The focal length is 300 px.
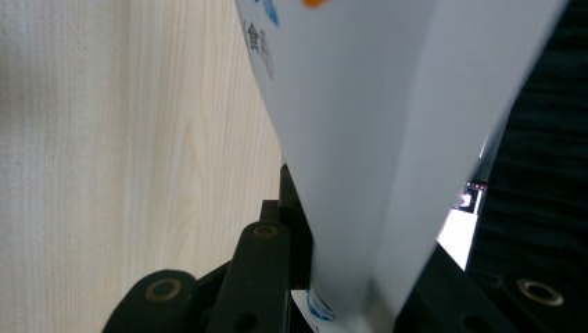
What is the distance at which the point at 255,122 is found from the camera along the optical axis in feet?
1.063

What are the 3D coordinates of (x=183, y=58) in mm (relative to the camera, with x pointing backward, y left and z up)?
(-207, 75, 75)

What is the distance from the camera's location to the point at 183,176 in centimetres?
23.3

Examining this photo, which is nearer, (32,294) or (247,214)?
(32,294)

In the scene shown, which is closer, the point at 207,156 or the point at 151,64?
the point at 151,64

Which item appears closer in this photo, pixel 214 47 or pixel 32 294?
pixel 32 294

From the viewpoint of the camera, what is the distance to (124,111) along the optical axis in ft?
0.567

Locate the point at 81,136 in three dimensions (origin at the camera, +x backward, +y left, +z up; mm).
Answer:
(-153, 109, 16)

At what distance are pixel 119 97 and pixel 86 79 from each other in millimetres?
20

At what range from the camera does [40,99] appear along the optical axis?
0.437 feet

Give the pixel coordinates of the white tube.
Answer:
(387, 104)

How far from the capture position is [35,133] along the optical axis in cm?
13.4

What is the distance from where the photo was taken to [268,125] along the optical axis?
35.2 centimetres

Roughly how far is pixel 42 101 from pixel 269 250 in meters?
0.134

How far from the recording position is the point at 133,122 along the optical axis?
0.181m

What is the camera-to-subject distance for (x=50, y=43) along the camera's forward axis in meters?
0.132

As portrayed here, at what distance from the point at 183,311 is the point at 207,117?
0.207 meters

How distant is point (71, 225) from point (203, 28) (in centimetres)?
15.3
